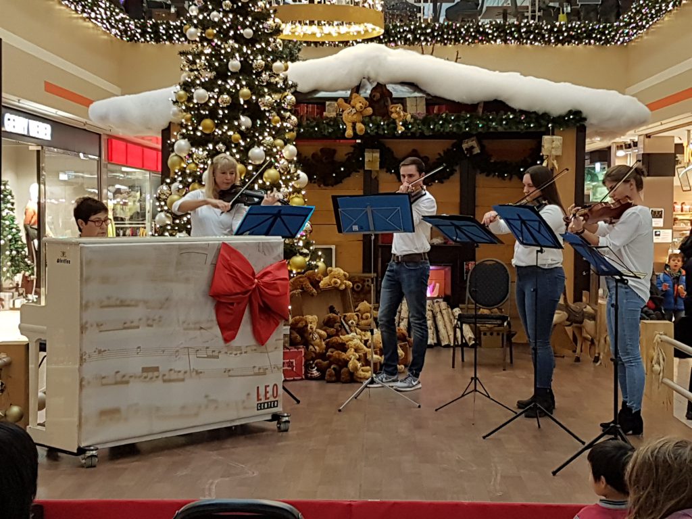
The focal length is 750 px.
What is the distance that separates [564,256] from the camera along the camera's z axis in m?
8.38

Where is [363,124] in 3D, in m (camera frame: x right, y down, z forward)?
(0.19, -1.46, 8.12)

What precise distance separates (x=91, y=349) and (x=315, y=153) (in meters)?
5.19

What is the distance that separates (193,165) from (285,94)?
1.08 meters

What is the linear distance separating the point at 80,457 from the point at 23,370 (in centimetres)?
60

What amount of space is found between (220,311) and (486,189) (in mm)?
5144

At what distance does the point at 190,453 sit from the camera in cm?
401

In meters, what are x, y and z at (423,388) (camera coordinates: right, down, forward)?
(0.58, 0.97, 5.68)

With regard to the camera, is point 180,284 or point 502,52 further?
point 502,52

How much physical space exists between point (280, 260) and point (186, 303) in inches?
27.0

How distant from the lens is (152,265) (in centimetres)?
395

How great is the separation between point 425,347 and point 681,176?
292 inches

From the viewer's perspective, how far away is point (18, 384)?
406 cm

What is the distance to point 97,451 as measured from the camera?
3.84m

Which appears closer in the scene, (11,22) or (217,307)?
(217,307)

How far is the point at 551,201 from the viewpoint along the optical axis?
4.77 metres

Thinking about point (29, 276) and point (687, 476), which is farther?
point (29, 276)

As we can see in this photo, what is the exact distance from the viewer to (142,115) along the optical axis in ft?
28.6

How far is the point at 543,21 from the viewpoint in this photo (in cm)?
1165

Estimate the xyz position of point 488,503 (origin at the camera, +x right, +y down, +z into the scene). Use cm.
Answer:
(61, 105, 324)

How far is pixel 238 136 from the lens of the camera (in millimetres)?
6789

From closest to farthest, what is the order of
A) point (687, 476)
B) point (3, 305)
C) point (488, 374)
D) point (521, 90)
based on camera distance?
point (687, 476), point (488, 374), point (521, 90), point (3, 305)

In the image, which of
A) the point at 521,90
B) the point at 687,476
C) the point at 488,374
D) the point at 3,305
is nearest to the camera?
the point at 687,476
